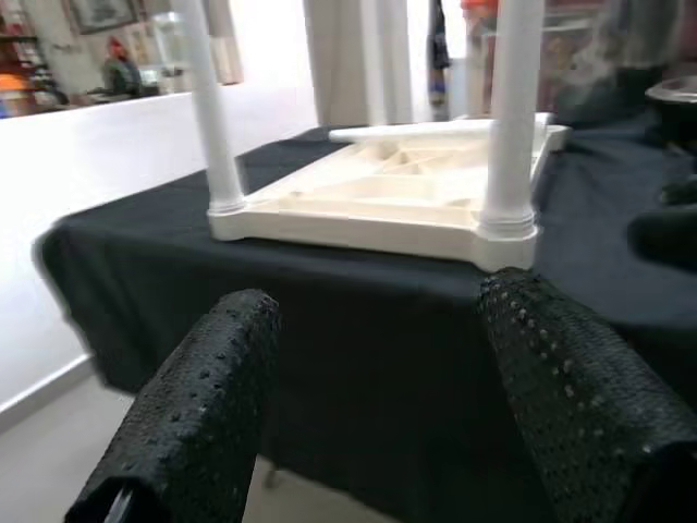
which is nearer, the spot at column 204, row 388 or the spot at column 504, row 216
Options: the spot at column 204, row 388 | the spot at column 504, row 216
the spot at column 204, row 388

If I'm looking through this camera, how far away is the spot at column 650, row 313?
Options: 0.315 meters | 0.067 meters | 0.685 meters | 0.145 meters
0.315 meters

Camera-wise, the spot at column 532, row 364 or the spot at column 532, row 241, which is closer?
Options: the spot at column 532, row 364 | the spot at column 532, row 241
the spot at column 532, row 364

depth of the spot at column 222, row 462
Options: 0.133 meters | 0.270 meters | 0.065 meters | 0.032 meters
0.065 meters

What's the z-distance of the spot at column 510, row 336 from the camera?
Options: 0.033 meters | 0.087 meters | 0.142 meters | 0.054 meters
0.087 meters

